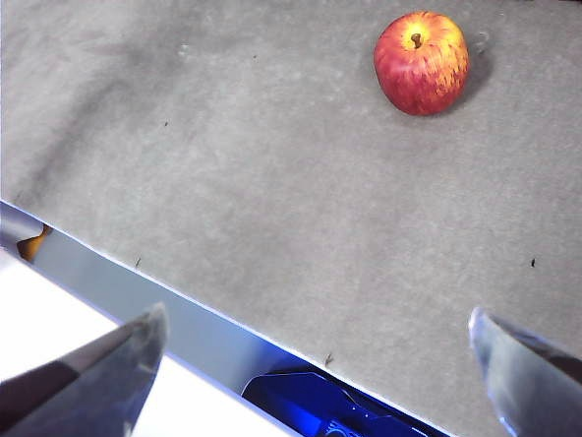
**For alignment with the apple seen at (420, 51), would you move the gripper left or right?**
Right

